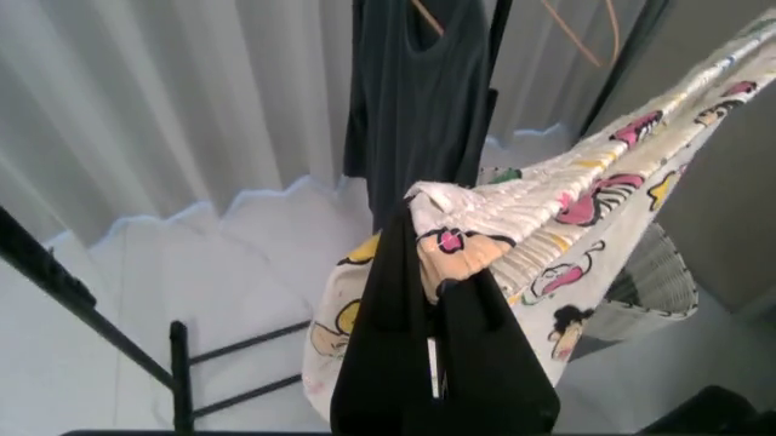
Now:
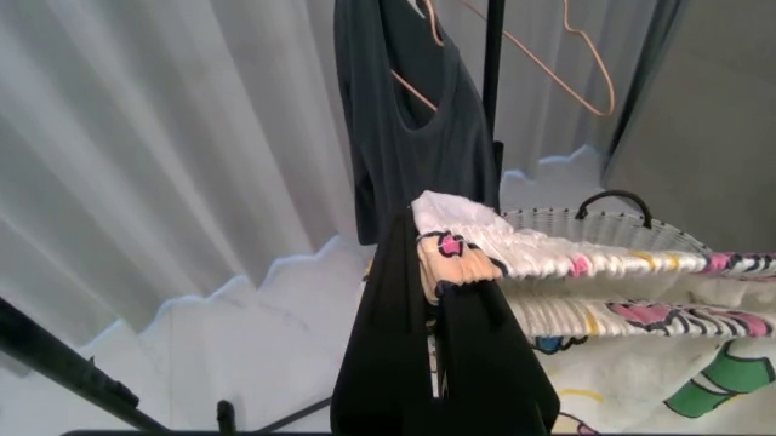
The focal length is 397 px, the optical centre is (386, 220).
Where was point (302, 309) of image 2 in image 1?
[265, 243]
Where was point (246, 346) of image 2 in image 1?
[205, 273]
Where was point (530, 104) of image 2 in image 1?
[516, 73]
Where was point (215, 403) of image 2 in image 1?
[168, 323]
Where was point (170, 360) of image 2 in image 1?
[122, 278]
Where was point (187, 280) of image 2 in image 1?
[147, 199]
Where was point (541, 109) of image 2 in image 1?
[526, 79]
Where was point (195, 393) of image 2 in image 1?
[148, 312]
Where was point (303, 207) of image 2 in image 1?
[278, 141]
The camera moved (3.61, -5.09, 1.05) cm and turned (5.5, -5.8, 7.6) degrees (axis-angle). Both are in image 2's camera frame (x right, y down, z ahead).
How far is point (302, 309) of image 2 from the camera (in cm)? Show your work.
Same point in image 1: (265, 243)
Lens distortion: small
Without the rotation = (265, 243) rotated by (-5.5, 5.8, -7.6) degrees = (313, 293)
Parallax in y = 293 − 309 = -16 px
Pixels from centre = 293 − 220 = 73 px
Depth = (focal length × move down − pixels from centre × move ahead) / parallax = (397 × (-5.09) − 73 × 1.05) / (-16) = (-2020.73 − 76.65) / (-16) = -2097.38 / (-16) = 131.1 cm
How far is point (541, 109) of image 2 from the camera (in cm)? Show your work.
Same point in image 1: (526, 79)
Lens distortion: small
Without the rotation = (526, 79) rotated by (-5.5, 5.8, -7.6) degrees = (550, 96)
Parallax in y = 96 − 109 = -13 px
Pixels from centre = 96 − 220 = -124 px
Depth = (focal length × move down − pixels from centre × move ahead) / parallax = (397 × (-5.09) − (-124) × 1.05) / (-13) = (-2020.73 − (-130.2)) / (-13) = -1890.53 / (-13) = 145.4 cm
